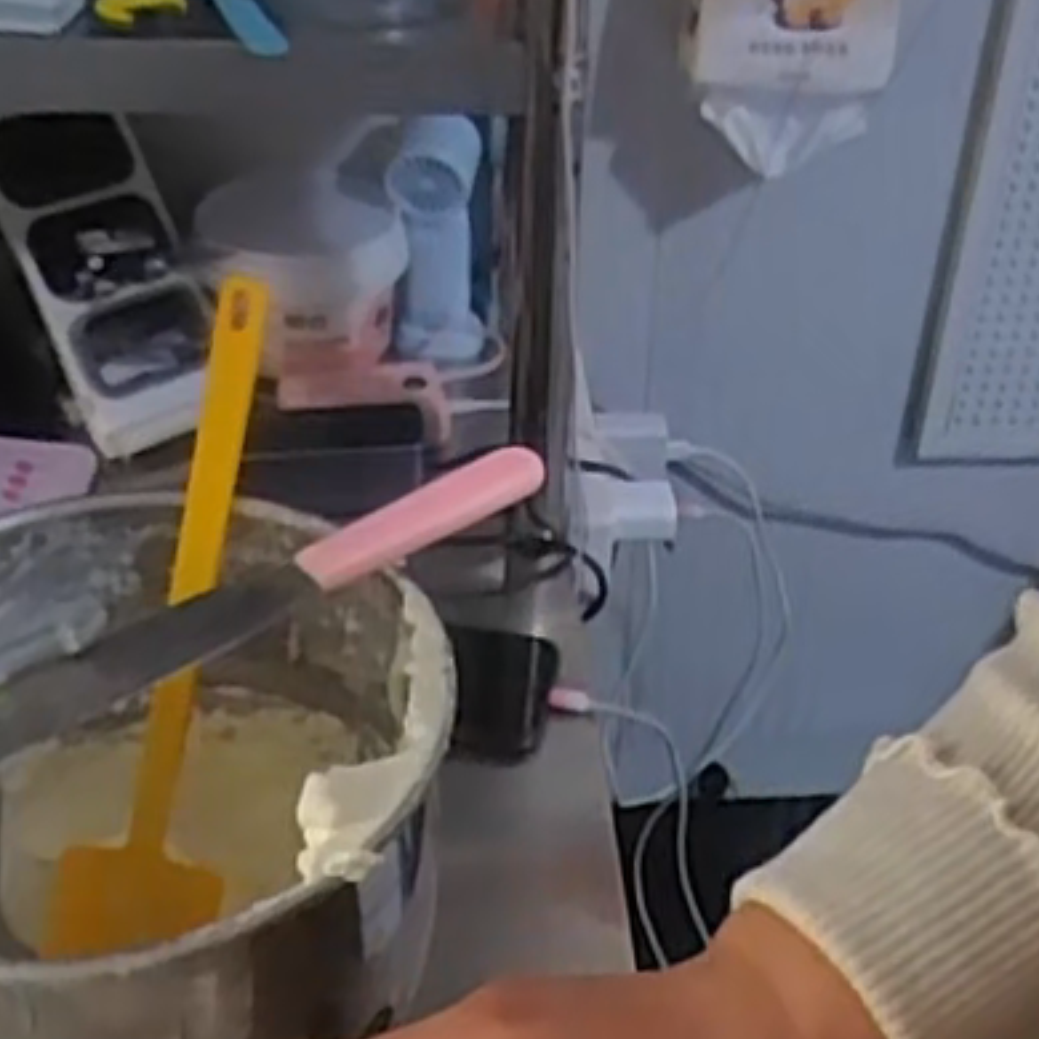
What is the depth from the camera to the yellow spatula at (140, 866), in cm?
61.4
